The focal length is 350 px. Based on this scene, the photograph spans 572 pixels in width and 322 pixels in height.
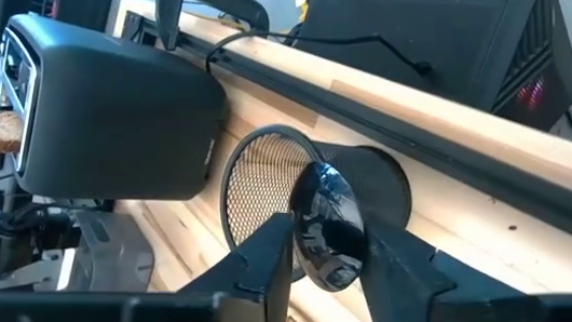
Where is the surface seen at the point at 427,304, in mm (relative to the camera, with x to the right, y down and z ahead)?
(25, 25, 61)

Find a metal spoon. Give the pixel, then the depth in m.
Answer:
(329,227), 0.101 m

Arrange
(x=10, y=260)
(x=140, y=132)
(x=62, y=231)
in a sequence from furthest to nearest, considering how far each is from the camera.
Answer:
(x=62, y=231)
(x=10, y=260)
(x=140, y=132)

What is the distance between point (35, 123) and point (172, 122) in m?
0.107

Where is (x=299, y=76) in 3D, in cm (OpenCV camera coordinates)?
(1.3, -7.9, 32.7)

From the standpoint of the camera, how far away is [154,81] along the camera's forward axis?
12.41 inches

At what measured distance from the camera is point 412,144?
0.233m

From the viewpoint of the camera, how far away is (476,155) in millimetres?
205

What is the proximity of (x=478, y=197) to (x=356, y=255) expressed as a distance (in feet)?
0.511

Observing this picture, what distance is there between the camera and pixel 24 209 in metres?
0.552

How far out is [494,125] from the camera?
210 mm

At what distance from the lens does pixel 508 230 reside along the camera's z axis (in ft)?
0.668

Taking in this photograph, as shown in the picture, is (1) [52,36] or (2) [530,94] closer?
(1) [52,36]

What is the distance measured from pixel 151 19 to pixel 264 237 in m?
0.526

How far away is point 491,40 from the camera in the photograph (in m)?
0.583

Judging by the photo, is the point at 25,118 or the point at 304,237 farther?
the point at 25,118

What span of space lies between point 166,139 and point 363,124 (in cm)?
18.8

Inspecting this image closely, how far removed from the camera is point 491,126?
0.693 feet

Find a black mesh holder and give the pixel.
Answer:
(276, 183)
